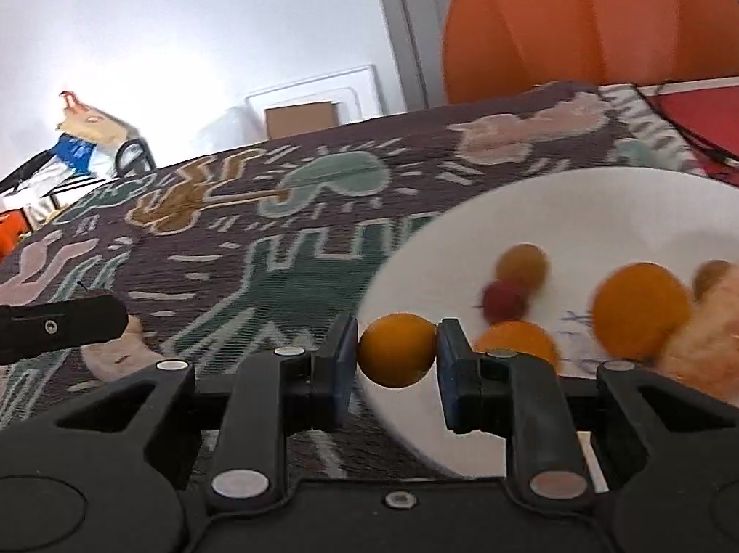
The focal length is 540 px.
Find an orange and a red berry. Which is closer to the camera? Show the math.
Orange: at (395, 349), depth ≈ 11.7 cm
Red berry: at (504, 303), depth ≈ 24.5 cm
Comparison: 11.7 < 24.5
Closer to the camera: orange
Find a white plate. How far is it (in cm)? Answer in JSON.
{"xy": [597, 221], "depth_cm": 28.2}
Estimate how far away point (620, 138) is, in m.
0.39
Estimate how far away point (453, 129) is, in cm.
49.9
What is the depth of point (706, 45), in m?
0.68
